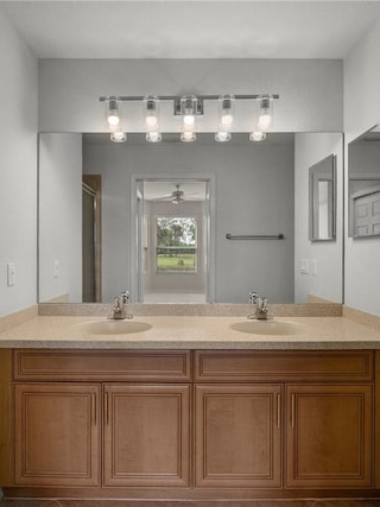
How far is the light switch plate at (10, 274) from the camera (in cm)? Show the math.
Edge pixels: (10, 262), (10, 286)
Real size ≈ 12.1 cm
Apparent size = 286 - 262 = 24 px
Focal length ≈ 460 px
Distance = focal length * real size / apparent size = 460 * 12.1 / 24 = 231.9 cm
